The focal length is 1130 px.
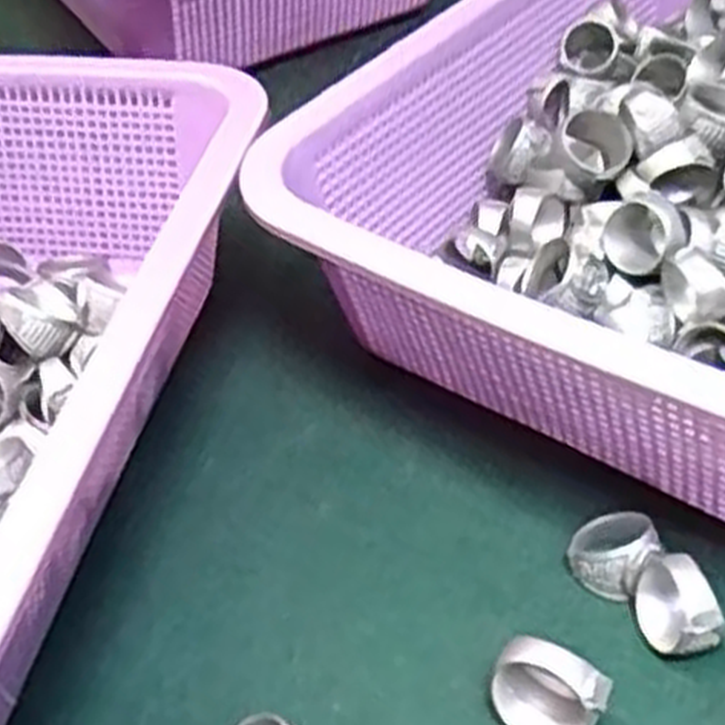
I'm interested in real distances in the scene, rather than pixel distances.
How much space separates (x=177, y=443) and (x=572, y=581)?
0.451 ft

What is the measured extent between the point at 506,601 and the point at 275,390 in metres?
0.119

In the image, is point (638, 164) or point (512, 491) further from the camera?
point (638, 164)

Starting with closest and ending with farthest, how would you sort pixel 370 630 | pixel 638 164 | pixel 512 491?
pixel 370 630 < pixel 512 491 < pixel 638 164

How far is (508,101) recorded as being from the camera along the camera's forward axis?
1.448 ft

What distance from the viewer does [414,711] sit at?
0.298m

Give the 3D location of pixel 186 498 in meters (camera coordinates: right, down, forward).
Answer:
(-0.056, 0.043, 0.359)

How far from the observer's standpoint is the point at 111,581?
0.336 m

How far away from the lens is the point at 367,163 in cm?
39.3

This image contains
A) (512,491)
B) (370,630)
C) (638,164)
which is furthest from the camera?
(638,164)

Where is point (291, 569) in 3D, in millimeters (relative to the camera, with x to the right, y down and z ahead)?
(-21, 61, 335)

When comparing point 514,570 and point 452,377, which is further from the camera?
point 452,377

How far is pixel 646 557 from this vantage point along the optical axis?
0.311m

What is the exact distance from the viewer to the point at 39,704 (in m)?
0.304

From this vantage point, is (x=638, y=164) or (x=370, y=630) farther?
(x=638, y=164)

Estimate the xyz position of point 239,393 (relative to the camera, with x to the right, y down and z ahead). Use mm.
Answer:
(-43, 11, 397)

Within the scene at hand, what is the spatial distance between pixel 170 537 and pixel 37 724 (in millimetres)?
69

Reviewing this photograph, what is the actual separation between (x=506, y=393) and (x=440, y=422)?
0.033m

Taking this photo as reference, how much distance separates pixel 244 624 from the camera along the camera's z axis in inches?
12.66

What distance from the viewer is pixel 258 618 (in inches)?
12.72

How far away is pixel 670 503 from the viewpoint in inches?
13.37

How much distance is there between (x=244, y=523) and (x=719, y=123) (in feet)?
0.690

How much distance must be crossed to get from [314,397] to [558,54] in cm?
17.9
